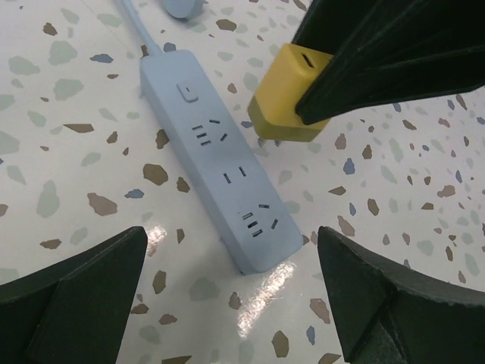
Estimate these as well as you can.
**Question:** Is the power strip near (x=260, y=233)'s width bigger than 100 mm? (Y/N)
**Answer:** N

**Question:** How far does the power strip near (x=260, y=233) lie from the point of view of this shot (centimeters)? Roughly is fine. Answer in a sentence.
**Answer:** The power strip near (x=260, y=233) appears at a camera distance of 19 cm.

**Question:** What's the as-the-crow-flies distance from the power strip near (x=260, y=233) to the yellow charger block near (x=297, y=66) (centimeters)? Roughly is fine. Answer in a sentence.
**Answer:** The estimated distance from the yellow charger block near (x=297, y=66) to the power strip near (x=260, y=233) is 10 cm.

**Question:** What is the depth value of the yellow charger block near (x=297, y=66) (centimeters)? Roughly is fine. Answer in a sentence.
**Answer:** Measured from the camera, the yellow charger block near (x=297, y=66) is 13 cm away.

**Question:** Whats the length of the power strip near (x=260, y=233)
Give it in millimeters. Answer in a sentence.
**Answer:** In real life, the power strip near (x=260, y=233) is about 170 mm long.

